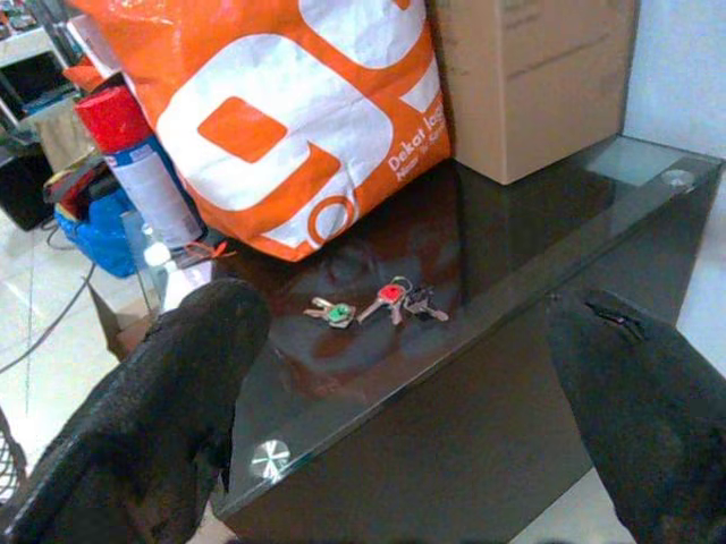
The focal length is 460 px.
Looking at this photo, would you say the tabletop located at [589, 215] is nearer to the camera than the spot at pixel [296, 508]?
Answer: No.
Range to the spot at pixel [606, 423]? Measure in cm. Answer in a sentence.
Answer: The distance from the camera to the spot at pixel [606, 423] is 8 cm.
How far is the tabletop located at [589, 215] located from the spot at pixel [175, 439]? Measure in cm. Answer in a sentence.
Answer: The Euclidean distance from the tabletop located at [589, 215] to the spot at pixel [175, 439] measures 44 cm.
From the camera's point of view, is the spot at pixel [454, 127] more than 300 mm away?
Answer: Yes.
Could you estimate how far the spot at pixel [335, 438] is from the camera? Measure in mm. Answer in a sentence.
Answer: The spot at pixel [335, 438] sits 333 mm from the camera.
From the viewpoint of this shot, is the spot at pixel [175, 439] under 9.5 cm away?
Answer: Yes.
